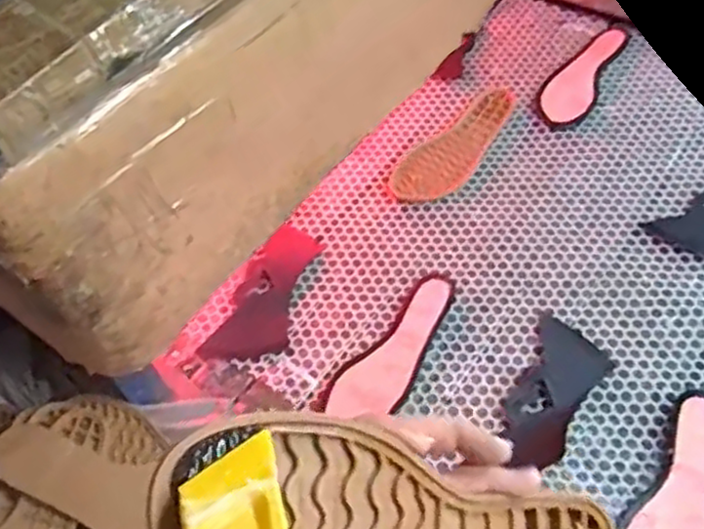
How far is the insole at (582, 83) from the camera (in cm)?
107.1
